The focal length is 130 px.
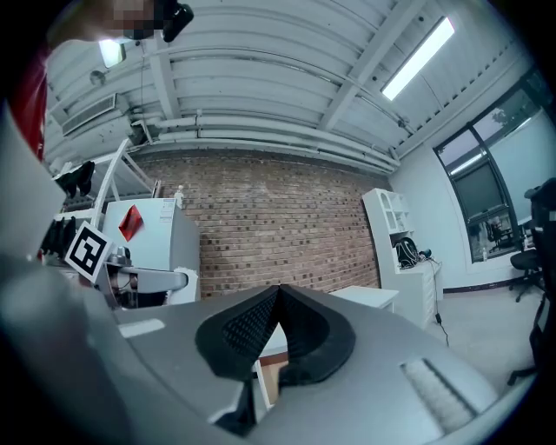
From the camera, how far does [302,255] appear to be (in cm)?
129.1

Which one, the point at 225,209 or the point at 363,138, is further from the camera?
the point at 363,138

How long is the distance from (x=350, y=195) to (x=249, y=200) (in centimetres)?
139.0

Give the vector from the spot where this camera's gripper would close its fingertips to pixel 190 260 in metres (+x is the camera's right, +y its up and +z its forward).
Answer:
(-0.592, -0.213, 0.667)

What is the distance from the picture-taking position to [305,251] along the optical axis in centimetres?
131.0

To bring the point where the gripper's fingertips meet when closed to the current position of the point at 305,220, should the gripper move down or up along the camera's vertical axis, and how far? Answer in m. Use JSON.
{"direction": "up", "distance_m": 0.061}

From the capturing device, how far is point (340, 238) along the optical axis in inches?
57.87

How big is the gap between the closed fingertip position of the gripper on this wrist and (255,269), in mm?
1123

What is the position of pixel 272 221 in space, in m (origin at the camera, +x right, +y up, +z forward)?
(-0.070, -0.002, 1.322)

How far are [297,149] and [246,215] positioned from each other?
1046 millimetres

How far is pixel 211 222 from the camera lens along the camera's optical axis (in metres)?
1.163

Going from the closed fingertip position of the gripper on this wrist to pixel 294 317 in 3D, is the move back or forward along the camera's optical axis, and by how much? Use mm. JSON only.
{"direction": "back", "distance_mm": 20}

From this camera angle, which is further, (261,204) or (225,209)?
(261,204)

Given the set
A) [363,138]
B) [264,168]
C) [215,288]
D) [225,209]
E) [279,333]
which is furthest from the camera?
[363,138]

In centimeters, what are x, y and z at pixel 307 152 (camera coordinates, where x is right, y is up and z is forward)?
(40.7, 97.1, 171.7)

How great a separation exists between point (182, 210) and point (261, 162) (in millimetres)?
1033

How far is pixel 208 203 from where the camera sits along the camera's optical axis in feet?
3.973

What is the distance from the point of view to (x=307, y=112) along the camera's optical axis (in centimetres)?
140.4

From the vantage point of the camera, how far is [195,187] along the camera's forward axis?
1226 mm

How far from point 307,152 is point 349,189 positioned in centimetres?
81.5

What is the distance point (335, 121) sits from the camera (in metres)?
1.320

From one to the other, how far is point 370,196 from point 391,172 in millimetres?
1226

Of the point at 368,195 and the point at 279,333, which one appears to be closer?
the point at 279,333

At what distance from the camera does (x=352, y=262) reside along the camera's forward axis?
4.620 ft

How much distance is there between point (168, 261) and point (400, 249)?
7.625 ft

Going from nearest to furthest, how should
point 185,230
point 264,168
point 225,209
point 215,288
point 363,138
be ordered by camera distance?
point 185,230 → point 215,288 → point 225,209 → point 264,168 → point 363,138

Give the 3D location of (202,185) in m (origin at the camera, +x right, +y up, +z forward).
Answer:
(-0.806, 0.375, 1.250)
